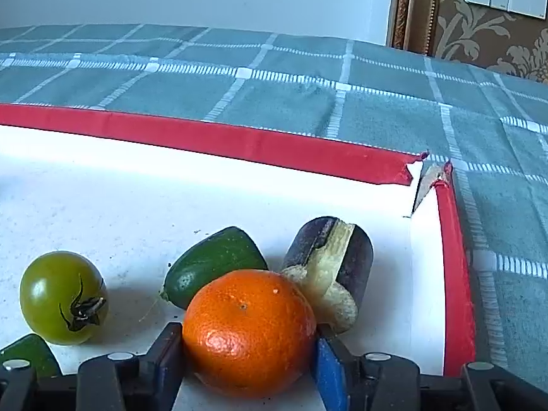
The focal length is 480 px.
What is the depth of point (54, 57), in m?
0.455
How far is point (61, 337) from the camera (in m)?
0.154
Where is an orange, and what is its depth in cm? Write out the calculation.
Pixel: (247, 326)
Edges: (183, 325), (314, 339)
Span in pixels = sqrt((314 - 183)**2 + (339 - 325)**2) = 132 px
Actual span ~ 3.9 cm
Depth = focal length * actual span / span in pixels = 480 * 3.9 / 132 = 14.2 cm
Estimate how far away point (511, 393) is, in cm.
7.6
